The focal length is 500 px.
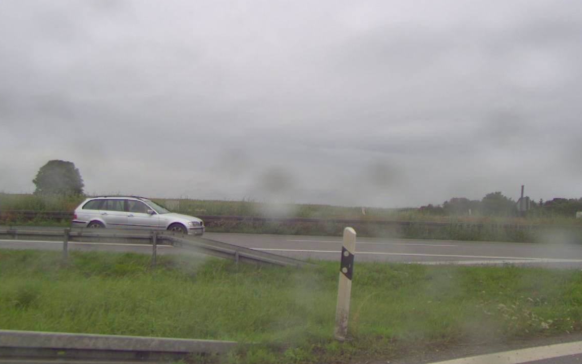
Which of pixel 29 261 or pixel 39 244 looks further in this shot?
pixel 39 244

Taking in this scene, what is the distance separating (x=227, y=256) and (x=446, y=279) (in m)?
4.45

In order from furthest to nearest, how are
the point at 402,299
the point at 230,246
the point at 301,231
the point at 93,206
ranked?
the point at 301,231 > the point at 93,206 > the point at 230,246 > the point at 402,299

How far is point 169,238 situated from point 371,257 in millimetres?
4432

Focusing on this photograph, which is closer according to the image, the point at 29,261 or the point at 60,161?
the point at 29,261

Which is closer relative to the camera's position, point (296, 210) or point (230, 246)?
point (230, 246)

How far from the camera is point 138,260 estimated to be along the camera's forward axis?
10.6m

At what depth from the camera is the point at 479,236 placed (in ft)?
75.2

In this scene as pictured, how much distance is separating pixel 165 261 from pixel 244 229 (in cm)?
1230

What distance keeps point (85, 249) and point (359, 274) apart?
20.0 feet

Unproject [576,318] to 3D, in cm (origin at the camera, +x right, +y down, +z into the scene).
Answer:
(342, 159, 636)

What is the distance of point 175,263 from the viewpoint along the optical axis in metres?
10.5

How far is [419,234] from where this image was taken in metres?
22.8

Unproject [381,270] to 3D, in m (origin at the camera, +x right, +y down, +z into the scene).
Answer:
(1.78, 1.72, 10.22)

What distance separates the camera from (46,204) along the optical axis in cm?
1635

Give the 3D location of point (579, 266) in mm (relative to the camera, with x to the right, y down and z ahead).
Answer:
(5890, 1683, 10929)

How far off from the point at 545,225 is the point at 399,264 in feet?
49.7

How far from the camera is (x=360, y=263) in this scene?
35.2 feet

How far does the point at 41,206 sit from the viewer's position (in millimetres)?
15962

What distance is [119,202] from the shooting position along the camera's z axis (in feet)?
78.2

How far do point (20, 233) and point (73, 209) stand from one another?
5.34 m

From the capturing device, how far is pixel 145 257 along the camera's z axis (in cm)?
1072

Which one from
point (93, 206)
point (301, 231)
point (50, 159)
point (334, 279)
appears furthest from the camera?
point (50, 159)
